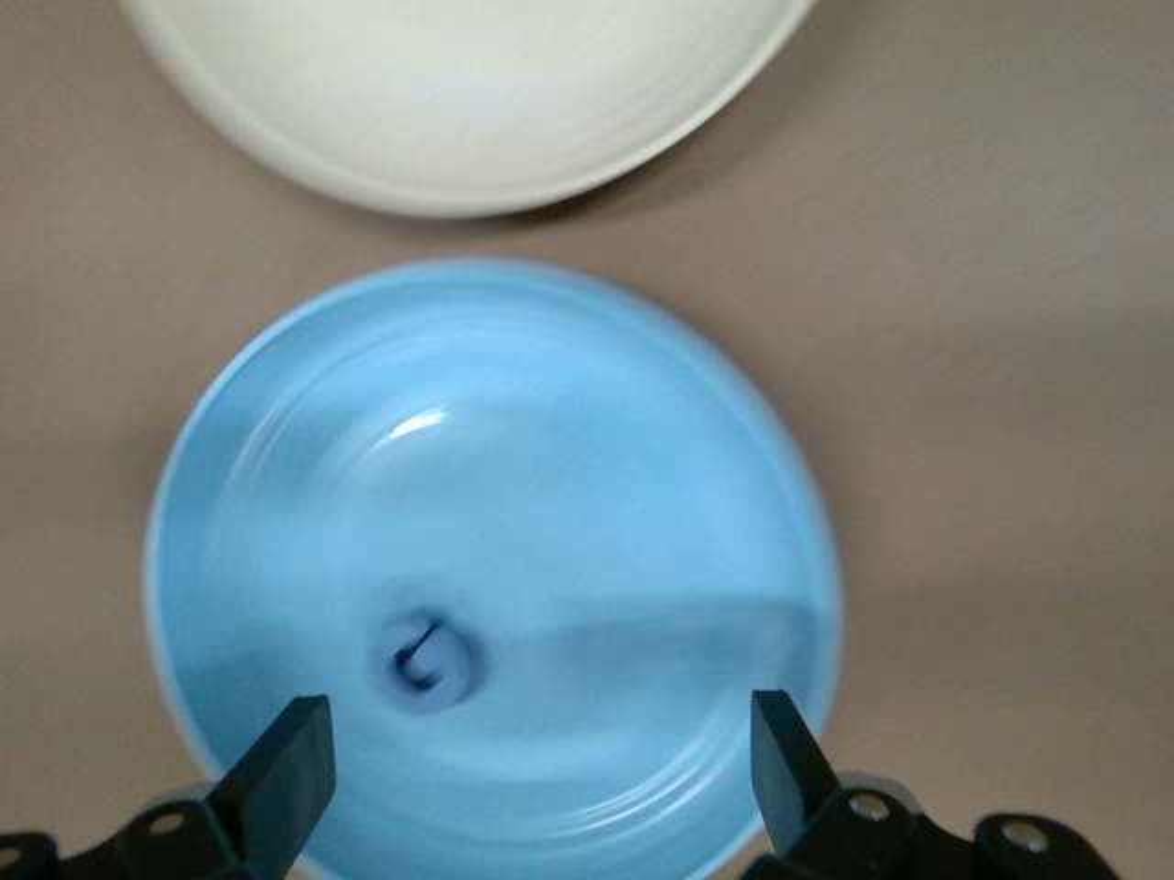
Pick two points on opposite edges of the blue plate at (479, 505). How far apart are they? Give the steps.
True size ≈ 20.3 cm
Opposite edges: (147, 570), (835, 570)
Apparent size = 835 - 147 = 688 px
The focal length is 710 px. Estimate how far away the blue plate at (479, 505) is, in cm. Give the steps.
Distance = focal length * true size / apparent size = 710 * 20.3 / 688 = 20.9 cm
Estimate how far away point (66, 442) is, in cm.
24.0
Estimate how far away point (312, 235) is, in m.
0.22
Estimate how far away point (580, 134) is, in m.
0.19
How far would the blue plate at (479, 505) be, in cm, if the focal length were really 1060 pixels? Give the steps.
Distance = focal length * true size / apparent size = 1060 * 20.3 / 688 = 31.3 cm
